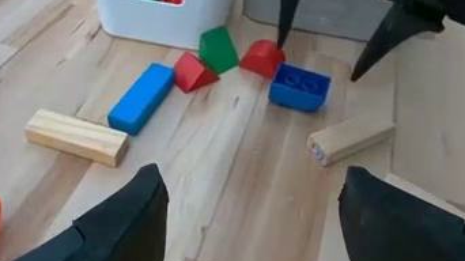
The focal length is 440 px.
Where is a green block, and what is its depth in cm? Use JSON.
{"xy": [216, 53], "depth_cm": 41.8}
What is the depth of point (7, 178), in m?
0.32
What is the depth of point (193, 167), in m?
0.34
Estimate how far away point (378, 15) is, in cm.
45.1
